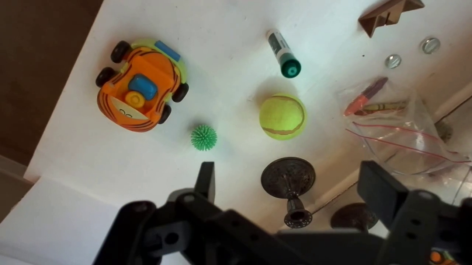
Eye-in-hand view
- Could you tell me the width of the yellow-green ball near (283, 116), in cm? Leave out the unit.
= 6.0
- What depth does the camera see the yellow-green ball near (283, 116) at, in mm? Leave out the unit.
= 330
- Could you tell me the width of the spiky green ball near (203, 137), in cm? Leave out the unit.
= 3.8
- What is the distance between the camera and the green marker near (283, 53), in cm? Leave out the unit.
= 25.2
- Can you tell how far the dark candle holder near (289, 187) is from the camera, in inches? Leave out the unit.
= 17.4
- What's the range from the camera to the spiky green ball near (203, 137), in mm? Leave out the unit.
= 385
